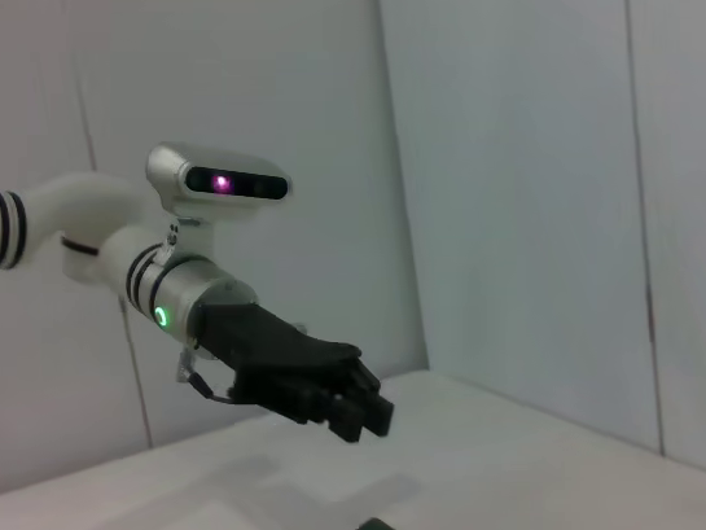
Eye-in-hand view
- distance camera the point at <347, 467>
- about 812 mm
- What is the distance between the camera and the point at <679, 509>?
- about 622 mm
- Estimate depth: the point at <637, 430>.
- about 728 mm
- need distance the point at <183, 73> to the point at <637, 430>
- about 625 mm
